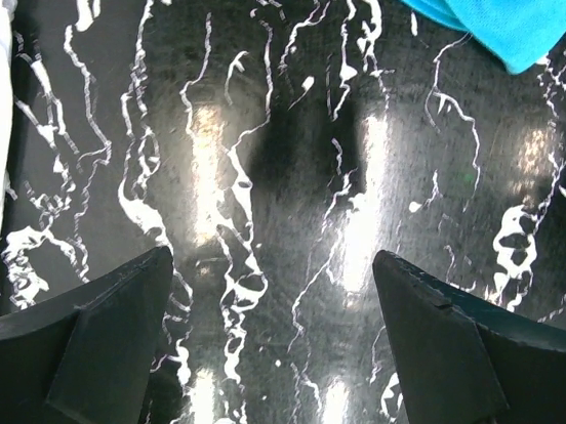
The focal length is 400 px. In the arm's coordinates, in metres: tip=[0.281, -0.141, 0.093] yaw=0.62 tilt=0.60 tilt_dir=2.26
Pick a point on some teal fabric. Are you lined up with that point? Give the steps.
Teal fabric: pixel (517, 6)
Spot straight below the gripper: (282, 206)
Offset right in the picture ≈ 0.106 m
Offset up in the picture ≈ 0.102 m
Picture right, in the arm's axes = (cos(yaw), sin(yaw)) = (cos(0.62), sin(0.62)) = (0.814, 0.581)
Picture up, in the arm's axes = (-sin(yaw), cos(yaw)) = (-0.581, 0.814)
Move = offset right × picture right + offset up × picture up = 0.106 × (0.814, 0.581) + 0.102 × (-0.581, 0.814) = (0.027, 0.145) m
Goal = tip + move = (0.281, -0.141) + (0.027, 0.145) = (0.308, 0.004) m
Length of the move = √(0.027² + 0.145²) = 0.147 m
Lined up (within 0.02 m)? 0.147 ≥ 0.02, so no
